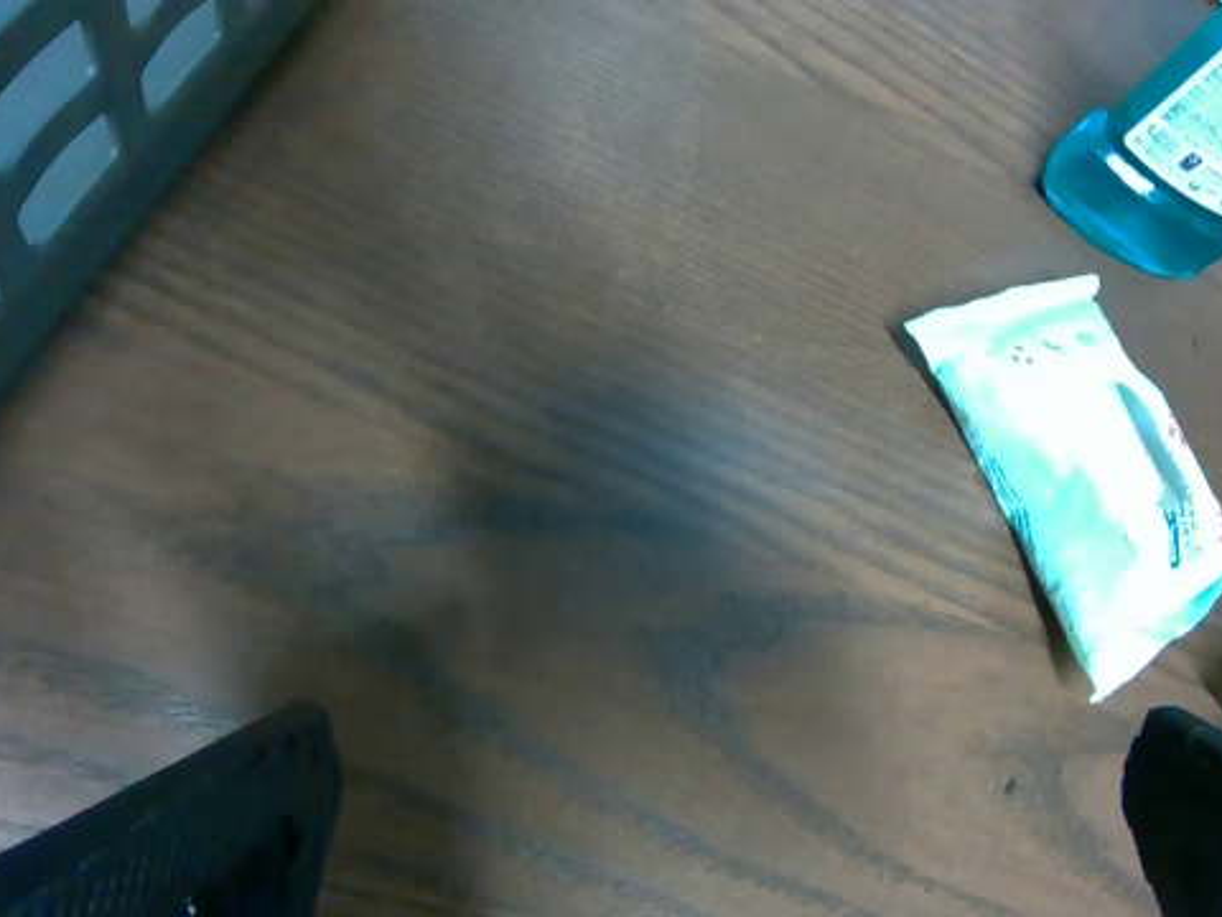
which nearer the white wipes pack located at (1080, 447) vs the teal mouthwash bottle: The white wipes pack.
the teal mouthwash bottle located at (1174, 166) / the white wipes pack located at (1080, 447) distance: 12 centimeters.
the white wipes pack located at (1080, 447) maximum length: 12 centimeters.
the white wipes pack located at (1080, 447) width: 6 centimeters.
